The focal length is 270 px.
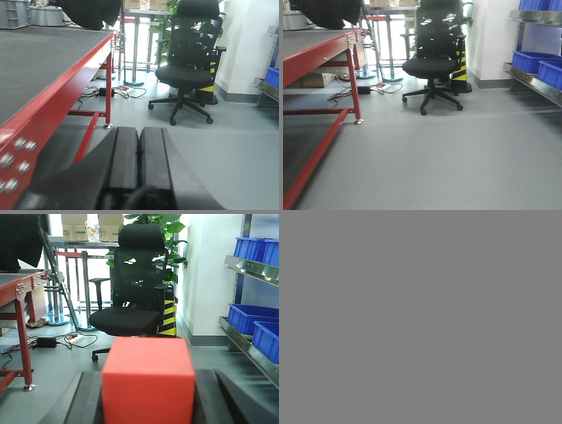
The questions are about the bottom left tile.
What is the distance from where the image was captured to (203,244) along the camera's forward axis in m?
2.309

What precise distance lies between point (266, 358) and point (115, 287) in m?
1.314

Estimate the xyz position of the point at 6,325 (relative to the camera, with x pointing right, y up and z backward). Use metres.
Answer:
(-0.870, -0.046, -1.774)

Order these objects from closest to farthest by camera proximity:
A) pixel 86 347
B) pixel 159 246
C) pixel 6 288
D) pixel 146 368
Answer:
pixel 146 368
pixel 6 288
pixel 159 246
pixel 86 347

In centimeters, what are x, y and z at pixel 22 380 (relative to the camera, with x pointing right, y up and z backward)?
(-86.2, -45.4, -200.4)

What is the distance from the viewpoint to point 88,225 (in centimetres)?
275.7

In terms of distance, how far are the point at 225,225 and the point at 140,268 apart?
801 millimetres

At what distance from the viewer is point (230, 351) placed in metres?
2.504

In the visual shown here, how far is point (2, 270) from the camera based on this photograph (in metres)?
1.976

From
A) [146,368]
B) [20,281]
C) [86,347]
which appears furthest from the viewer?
[86,347]

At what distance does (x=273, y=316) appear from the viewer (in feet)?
7.208

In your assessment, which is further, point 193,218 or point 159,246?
point 193,218

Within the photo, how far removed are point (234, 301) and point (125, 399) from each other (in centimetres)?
242.8

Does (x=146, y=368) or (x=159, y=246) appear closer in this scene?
(x=146, y=368)

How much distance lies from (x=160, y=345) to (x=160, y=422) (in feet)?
0.089

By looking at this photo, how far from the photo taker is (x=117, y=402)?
88 millimetres

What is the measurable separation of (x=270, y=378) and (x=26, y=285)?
1.619 metres

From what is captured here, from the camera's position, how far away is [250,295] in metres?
2.415

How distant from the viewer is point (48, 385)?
1.931 metres

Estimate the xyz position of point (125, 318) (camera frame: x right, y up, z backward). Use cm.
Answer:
(-10.4, 0.4, -198.2)

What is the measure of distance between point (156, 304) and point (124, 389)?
7.023 ft

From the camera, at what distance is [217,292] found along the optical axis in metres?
2.424
